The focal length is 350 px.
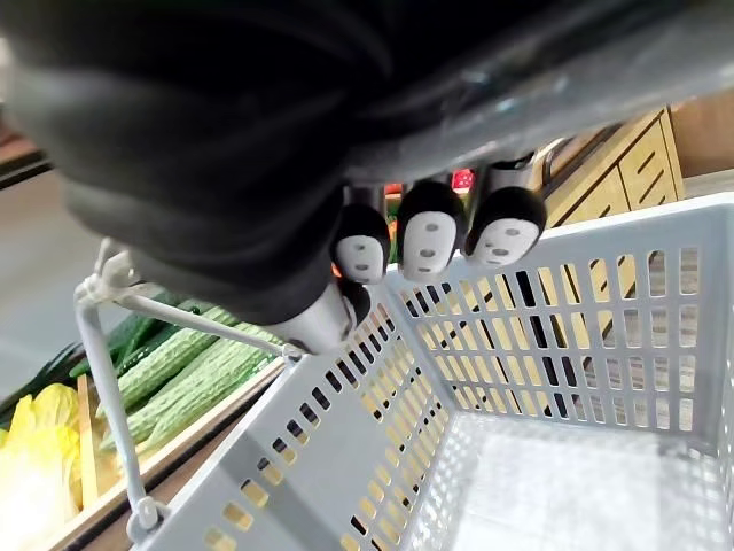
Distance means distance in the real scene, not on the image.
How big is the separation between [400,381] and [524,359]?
0.106 metres

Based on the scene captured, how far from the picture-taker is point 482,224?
3.81 inches

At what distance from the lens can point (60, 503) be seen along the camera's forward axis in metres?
0.384

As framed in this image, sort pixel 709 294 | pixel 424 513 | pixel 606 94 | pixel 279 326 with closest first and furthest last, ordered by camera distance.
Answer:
pixel 606 94
pixel 279 326
pixel 709 294
pixel 424 513

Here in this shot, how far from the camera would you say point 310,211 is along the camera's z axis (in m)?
0.065

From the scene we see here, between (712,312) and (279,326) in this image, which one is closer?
(279,326)

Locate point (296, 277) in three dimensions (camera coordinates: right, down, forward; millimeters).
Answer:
(-13, -2, 73)

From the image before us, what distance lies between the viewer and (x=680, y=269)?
0.182 metres

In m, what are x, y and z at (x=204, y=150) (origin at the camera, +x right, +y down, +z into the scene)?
(-0.022, -0.020, 0.050)

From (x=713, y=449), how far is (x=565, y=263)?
6.79 inches

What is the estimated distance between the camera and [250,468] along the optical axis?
20.4 cm

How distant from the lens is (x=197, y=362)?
50.8 cm

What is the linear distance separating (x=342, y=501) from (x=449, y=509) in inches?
4.09

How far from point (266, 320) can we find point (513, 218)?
7.0 centimetres

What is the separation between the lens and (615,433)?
0.911 ft

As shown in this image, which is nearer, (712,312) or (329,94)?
(329,94)

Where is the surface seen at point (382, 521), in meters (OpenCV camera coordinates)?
(0.019, 0.185, 0.275)

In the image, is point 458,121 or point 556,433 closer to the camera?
point 458,121

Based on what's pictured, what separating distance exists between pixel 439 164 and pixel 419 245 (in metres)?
0.036

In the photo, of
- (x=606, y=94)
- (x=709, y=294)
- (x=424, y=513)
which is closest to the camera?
(x=606, y=94)

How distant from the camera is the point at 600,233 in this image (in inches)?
8.21

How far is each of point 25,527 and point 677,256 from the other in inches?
24.46

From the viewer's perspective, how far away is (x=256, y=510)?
20.3cm
